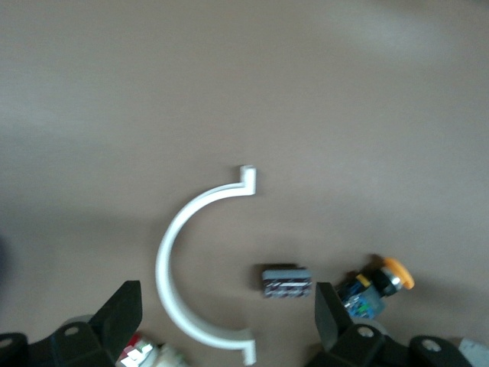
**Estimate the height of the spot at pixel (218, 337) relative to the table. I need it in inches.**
0.7

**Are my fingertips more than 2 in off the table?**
yes

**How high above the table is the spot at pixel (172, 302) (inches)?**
0.9

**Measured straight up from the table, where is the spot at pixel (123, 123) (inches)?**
0.0

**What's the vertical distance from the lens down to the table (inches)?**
11.7

